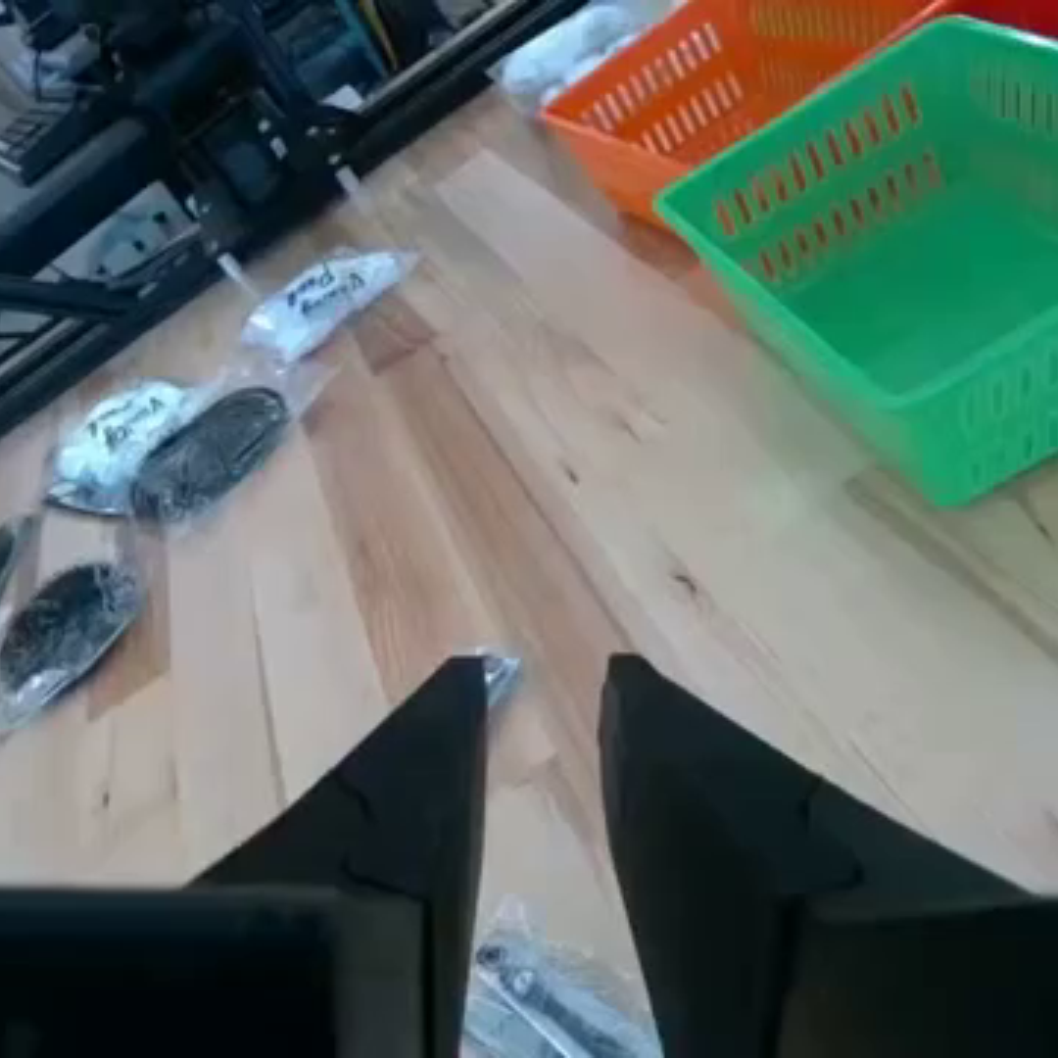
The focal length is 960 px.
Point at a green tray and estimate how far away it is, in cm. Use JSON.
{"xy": [1003, 230], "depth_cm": 31.5}
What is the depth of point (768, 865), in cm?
6.2
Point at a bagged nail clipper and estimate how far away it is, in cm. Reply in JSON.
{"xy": [345, 280], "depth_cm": 54.3}
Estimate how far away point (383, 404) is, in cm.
45.7
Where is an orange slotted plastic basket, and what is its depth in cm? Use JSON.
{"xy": [736, 57], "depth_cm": 45.6}
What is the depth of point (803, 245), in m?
0.341
